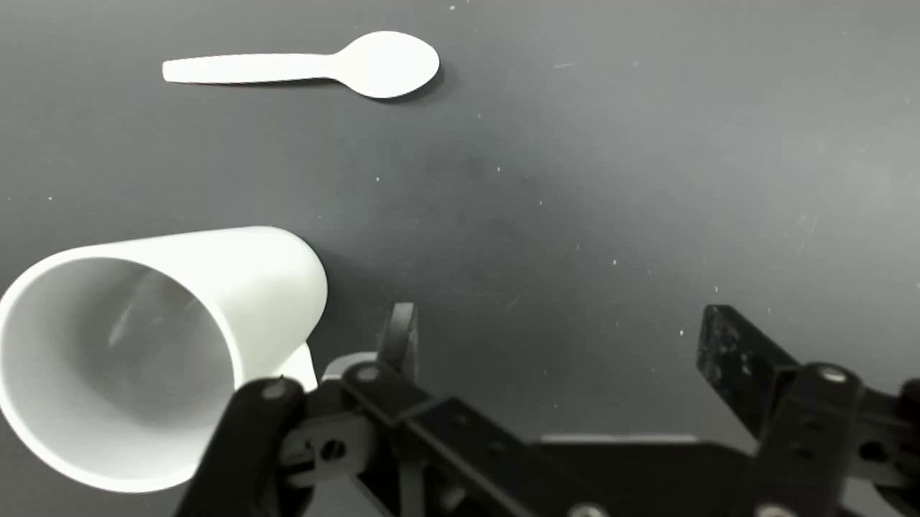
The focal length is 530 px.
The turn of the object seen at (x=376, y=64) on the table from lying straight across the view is 0°.
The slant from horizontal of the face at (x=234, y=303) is 87°.
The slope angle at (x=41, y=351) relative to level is 86°.
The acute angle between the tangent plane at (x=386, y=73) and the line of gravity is 89°.
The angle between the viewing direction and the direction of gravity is 11°.
